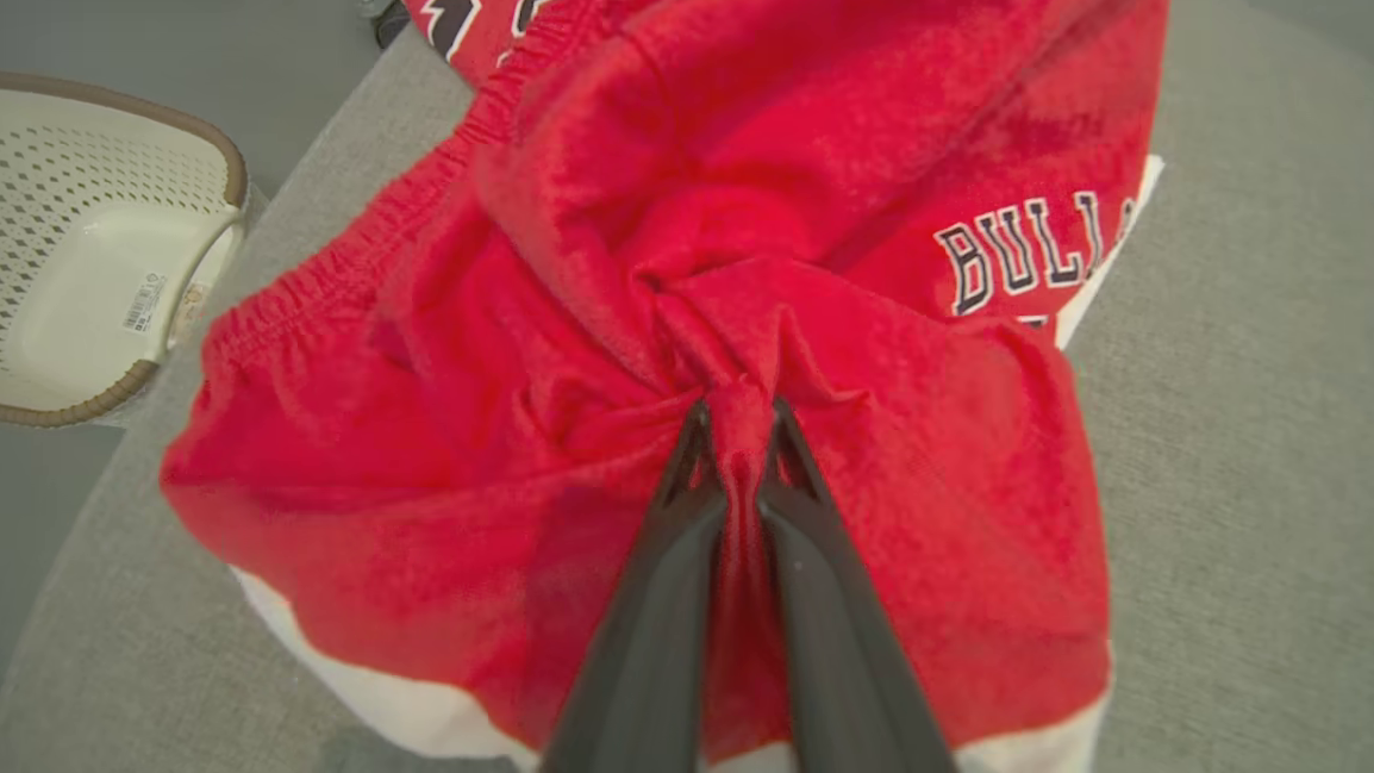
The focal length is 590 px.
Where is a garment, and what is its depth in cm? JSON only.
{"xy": [773, 191], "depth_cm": 13.2}
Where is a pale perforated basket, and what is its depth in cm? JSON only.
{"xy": [117, 173], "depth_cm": 43.8}
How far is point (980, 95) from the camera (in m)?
0.126
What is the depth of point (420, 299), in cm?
13.0
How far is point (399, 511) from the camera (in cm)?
11.7
